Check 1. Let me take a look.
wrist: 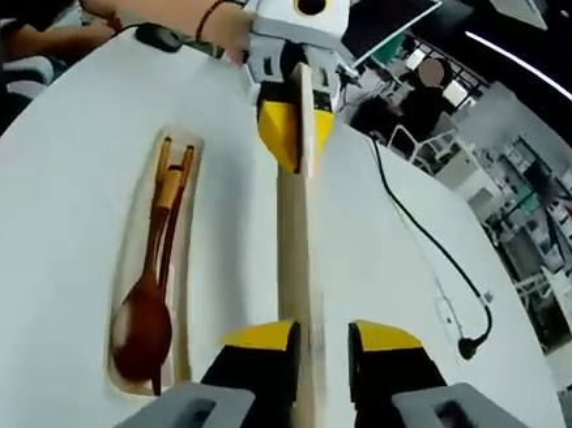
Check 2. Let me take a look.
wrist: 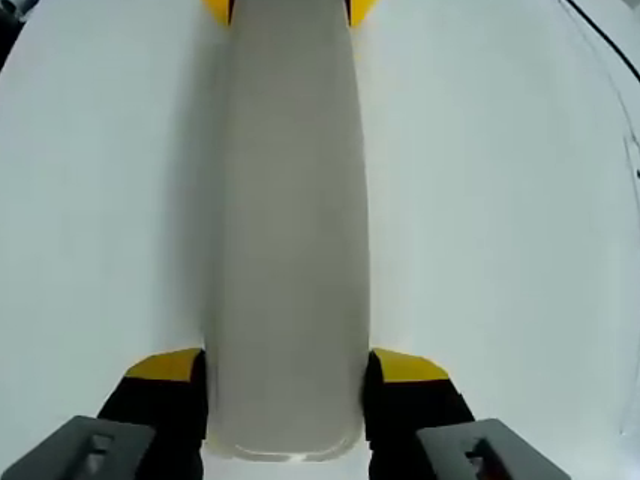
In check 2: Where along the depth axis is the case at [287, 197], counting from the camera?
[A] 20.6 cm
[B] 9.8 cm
[B]
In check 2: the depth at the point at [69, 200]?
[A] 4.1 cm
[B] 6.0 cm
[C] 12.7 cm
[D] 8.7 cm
[C]
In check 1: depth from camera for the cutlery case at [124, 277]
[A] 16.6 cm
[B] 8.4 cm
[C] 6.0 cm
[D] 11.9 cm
[A]
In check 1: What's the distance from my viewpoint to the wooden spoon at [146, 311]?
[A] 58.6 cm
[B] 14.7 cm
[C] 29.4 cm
[B]
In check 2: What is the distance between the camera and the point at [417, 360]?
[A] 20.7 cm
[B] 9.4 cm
[B]
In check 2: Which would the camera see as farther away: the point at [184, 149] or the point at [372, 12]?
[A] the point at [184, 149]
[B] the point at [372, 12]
[B]
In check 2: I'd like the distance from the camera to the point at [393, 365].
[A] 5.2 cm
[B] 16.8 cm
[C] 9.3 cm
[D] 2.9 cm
[C]
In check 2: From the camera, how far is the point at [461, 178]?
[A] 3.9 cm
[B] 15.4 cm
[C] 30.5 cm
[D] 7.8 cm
[B]
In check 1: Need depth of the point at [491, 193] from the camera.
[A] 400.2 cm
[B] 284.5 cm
[B]
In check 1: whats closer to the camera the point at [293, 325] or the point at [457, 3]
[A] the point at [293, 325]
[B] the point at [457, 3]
[A]
